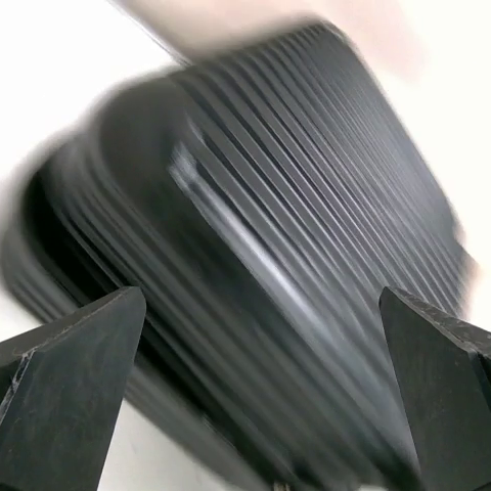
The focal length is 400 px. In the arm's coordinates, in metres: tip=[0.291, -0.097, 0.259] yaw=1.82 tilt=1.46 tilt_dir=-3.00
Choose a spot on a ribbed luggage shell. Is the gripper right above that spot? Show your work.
Ribbed luggage shell: pixel (284, 257)
Spot straight below the gripper: (186, 328)
Error right in the image ≈ 0.060 m
Error up in the image ≈ 0.057 m
Image right, in the arm's axes = (cos(yaw), sin(yaw)) = (cos(1.82), sin(1.82)) = (-0.247, 0.969)
Image up, in the arm's axes = (-sin(yaw), cos(yaw)) = (-0.969, -0.247)
Move = error right × image right + error up × image up = 0.060 × (-0.247, 0.969) + 0.057 × (-0.969, -0.247) = (-0.070, 0.044) m
New position = tip + move = (0.291, -0.097) + (-0.070, 0.044) = (0.221, -0.053) m
Length of the move = √((-0.070)² + 0.044²) = 0.083 m
Lined up (within 0.02 m)? 0.083 ≥ 0.02, so no
